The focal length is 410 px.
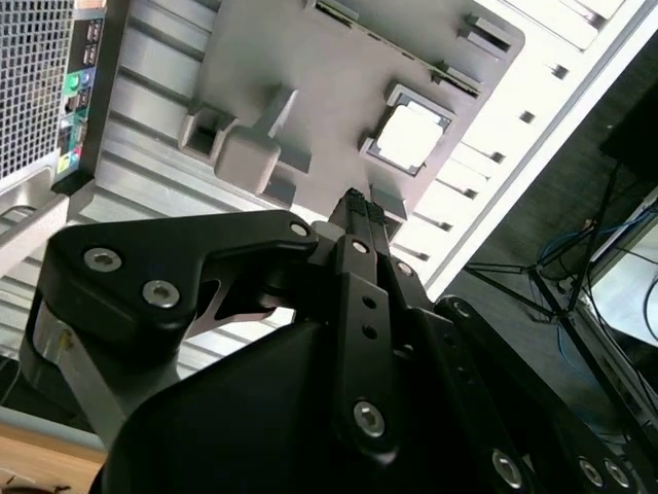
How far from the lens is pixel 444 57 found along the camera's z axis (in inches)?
12.28

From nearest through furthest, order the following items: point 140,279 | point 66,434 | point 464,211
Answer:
point 140,279
point 464,211
point 66,434

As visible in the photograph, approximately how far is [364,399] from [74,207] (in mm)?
368

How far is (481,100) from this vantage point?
12.86 inches

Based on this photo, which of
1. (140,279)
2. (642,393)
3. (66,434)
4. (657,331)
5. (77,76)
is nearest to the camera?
(140,279)

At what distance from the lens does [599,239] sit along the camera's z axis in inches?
44.08

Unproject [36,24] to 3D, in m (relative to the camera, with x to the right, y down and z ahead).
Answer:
(-0.168, -0.127, 0.233)

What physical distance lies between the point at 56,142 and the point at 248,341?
289mm

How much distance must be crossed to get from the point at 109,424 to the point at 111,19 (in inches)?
12.94

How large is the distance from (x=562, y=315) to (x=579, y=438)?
3.721ft

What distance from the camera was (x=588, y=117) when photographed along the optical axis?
1.137 metres

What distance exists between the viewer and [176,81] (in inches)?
13.23

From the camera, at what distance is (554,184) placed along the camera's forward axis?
1252mm

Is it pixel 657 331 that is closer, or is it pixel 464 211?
pixel 464 211

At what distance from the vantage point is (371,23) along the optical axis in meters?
0.303

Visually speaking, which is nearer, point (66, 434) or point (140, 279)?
point (140, 279)

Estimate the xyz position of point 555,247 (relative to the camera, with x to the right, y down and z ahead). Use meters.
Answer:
(0.764, 0.008, 1.354)

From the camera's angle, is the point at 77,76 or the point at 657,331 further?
the point at 657,331

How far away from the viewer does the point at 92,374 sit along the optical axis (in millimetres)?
68

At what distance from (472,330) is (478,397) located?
0.033 m

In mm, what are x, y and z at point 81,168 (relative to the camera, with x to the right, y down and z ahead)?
(-219, -68, 360)

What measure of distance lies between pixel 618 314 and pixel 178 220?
5.270 feet

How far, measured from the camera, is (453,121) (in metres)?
0.326
